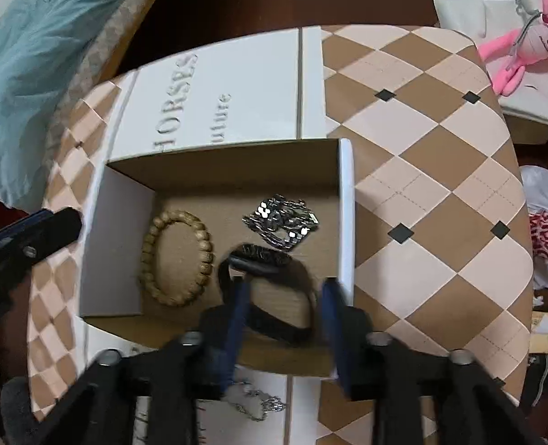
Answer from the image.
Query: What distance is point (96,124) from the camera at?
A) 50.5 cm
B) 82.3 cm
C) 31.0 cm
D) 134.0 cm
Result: C) 31.0 cm
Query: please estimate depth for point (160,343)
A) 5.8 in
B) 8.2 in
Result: A) 5.8 in
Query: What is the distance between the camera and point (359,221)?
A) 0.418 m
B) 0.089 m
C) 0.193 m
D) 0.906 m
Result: C) 0.193 m
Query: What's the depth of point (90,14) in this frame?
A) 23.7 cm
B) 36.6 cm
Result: B) 36.6 cm
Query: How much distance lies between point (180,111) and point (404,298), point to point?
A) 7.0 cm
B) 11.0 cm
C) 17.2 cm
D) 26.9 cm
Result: D) 26.9 cm
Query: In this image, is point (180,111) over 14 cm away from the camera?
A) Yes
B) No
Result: A) Yes
